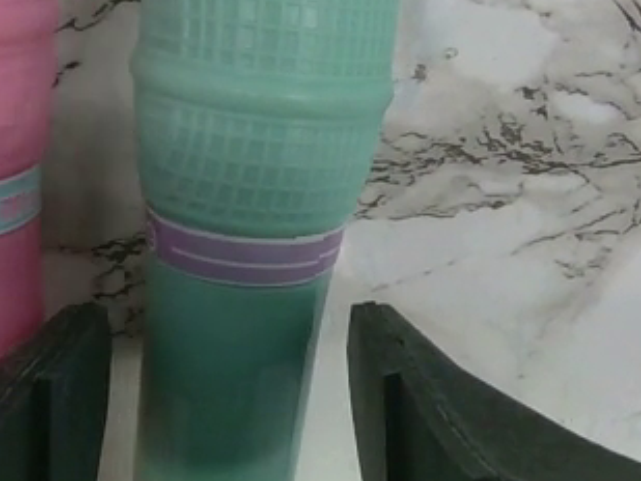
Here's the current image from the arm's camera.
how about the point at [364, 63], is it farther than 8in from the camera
no
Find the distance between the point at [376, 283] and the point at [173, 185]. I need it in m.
0.072
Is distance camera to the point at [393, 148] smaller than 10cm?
no
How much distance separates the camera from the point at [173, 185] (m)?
0.129
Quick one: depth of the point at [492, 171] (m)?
0.190
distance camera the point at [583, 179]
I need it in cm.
19.8
